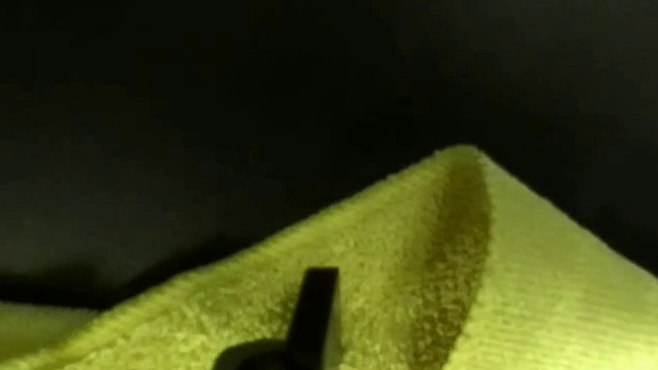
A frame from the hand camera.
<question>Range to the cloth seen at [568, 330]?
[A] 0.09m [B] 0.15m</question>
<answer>B</answer>
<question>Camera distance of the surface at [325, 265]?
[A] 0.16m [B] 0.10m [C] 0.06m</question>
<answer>A</answer>
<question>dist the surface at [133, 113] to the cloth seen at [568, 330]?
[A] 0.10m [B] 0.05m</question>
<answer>A</answer>
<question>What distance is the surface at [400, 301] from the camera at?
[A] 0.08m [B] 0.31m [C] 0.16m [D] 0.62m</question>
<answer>C</answer>
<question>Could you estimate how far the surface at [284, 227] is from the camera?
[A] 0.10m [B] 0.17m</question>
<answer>B</answer>
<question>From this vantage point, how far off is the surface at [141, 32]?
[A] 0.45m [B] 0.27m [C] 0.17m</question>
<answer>C</answer>
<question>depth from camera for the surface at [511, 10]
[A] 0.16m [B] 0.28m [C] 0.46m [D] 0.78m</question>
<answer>A</answer>
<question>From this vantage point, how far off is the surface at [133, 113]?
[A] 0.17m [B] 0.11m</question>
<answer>A</answer>
